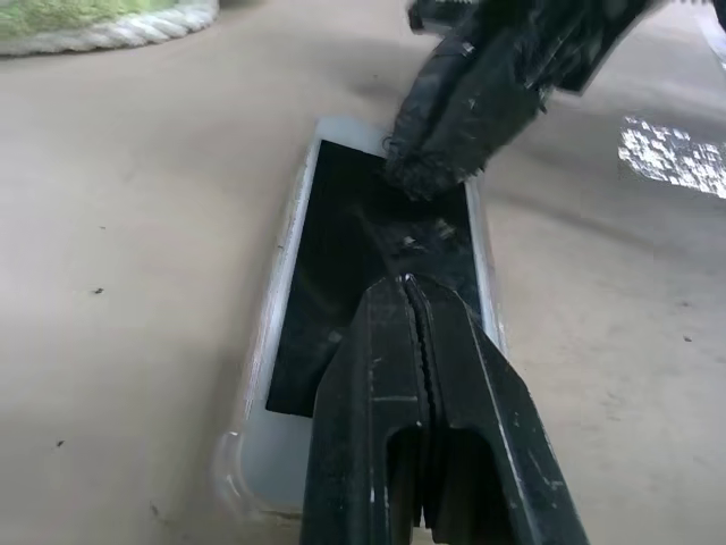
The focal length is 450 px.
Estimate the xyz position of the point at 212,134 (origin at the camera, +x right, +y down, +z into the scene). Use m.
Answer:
(-0.052, -0.048, 0.153)

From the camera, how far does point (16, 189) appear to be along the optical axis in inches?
5.00

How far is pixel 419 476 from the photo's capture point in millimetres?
61

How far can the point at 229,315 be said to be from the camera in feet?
0.360

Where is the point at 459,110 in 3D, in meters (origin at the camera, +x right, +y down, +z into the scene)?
(0.024, -0.041, 0.113)

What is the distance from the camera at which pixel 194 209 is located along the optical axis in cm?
13.1

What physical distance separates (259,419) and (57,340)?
53mm

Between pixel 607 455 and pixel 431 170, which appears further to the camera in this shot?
pixel 431 170

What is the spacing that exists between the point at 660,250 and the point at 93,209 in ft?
0.579

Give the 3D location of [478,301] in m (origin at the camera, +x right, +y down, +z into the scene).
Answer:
(0.030, 0.007, 0.116)

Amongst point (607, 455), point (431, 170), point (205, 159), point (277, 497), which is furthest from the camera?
point (205, 159)

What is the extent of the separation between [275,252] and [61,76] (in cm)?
11.8

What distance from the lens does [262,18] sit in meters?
0.215

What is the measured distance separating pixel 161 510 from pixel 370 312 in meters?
0.054

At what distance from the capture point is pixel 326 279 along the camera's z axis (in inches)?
4.38

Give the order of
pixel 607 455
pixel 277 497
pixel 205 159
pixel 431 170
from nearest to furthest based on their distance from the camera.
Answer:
pixel 277 497
pixel 607 455
pixel 431 170
pixel 205 159

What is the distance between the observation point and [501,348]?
11.2cm

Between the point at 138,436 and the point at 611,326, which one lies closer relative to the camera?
the point at 138,436

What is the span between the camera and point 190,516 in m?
0.082

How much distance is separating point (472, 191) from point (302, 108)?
74 millimetres

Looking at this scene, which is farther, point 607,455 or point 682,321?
point 682,321

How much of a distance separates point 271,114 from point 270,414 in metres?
0.117

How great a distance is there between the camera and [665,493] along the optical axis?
0.097m
